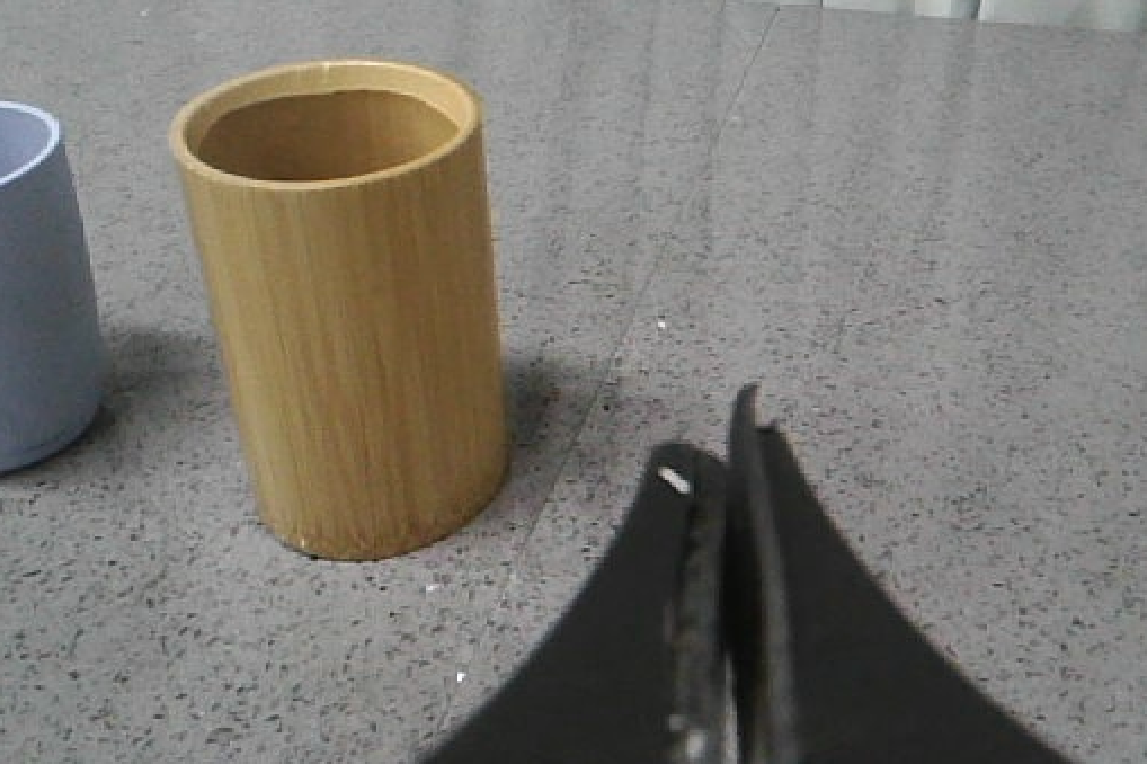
When the bamboo cylinder and the blue cup are compared by camera distance, the farther is the blue cup.
The estimated width of the bamboo cylinder is 3 inches.
Measured along its longest side, the bamboo cylinder is about 6 inches.
